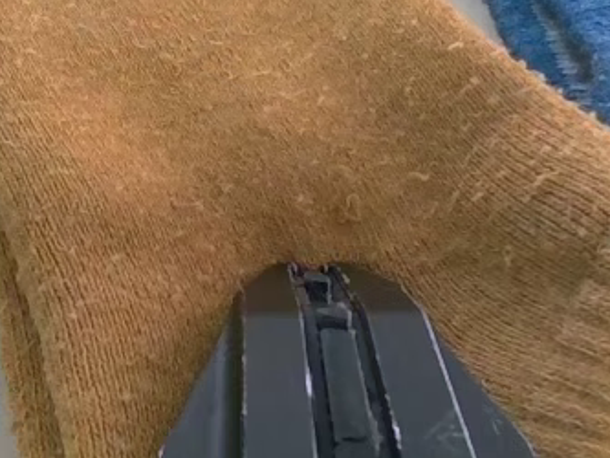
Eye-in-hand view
> At what distance from the camera does the spot at (297,427) appear?
[a] 3 centimetres [b] 30 centimetres [c] 14 centimetres [d] 6 centimetres
d
> Could you estimate how far the spot at (431,123) is from the camera?
[a] 16 centimetres [b] 10 centimetres [c] 39 centimetres [d] 25 centimetres
b
> For this image, determine the depth of the spot at (48,405).
[a] 8 centimetres [b] 4 centimetres [c] 2 centimetres
a
